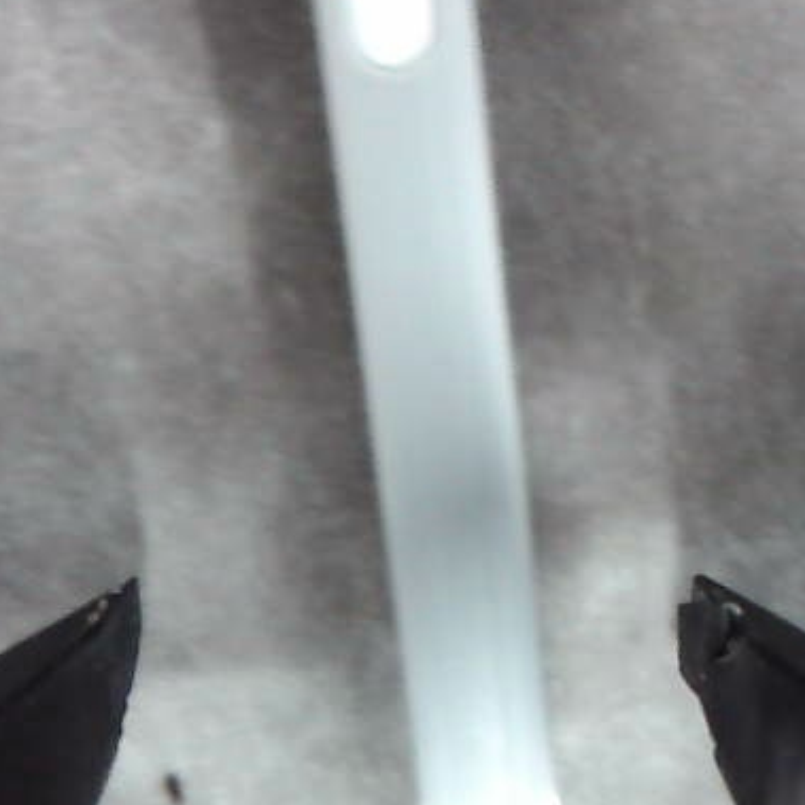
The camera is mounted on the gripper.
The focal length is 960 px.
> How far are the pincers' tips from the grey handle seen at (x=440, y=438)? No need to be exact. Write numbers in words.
three centimetres
